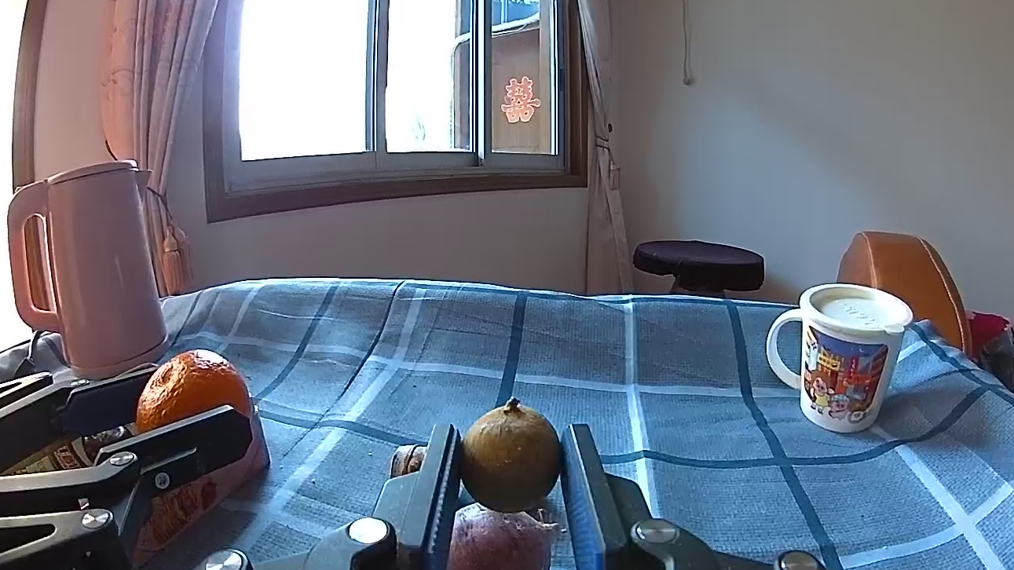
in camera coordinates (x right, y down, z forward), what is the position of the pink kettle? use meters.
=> -0.434, -0.020, 0.382
